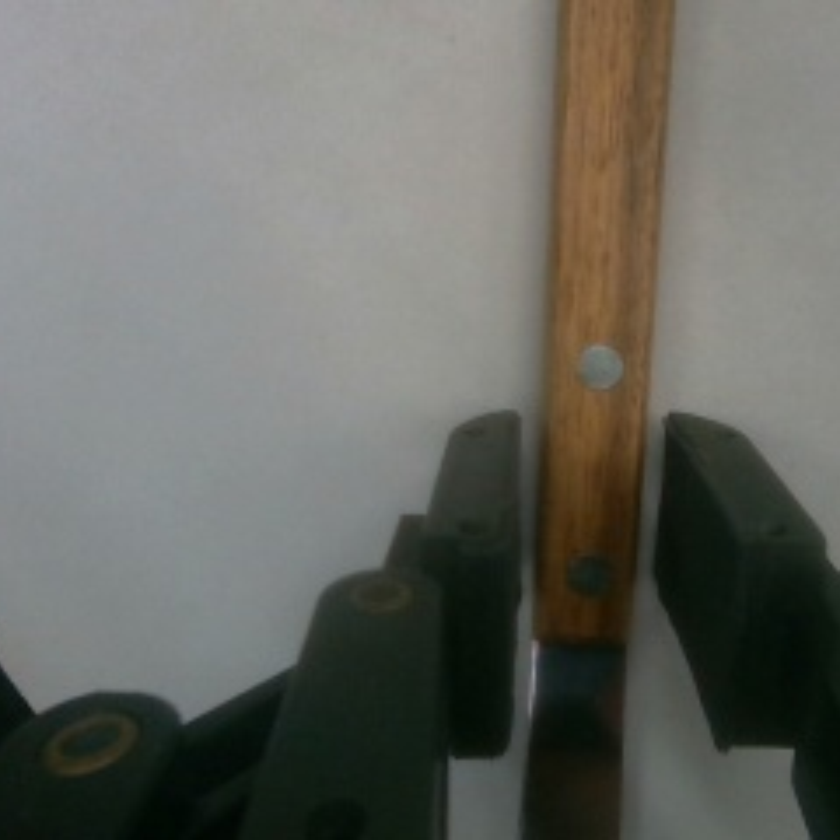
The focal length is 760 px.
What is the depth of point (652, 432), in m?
0.109
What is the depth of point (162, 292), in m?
0.114
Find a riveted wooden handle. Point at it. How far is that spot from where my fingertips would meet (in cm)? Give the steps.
Where the fingertips would meet: at (583, 464), depth ≈ 11.2 cm
Riveted wooden handle: at (600, 593), depth ≈ 8.6 cm
Forward = object depth − fingertip depth = 8.6 − 11.2 = -2.6 cm
Right of the fingertips ≈ 0.0 cm
Down from the fingertips ≈ 1.3 cm
Total distance = √(forward² + right² + down²) = √((-2.6)² + 0.0² + 1.3²) = 2.9 cm
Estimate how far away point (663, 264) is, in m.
0.113
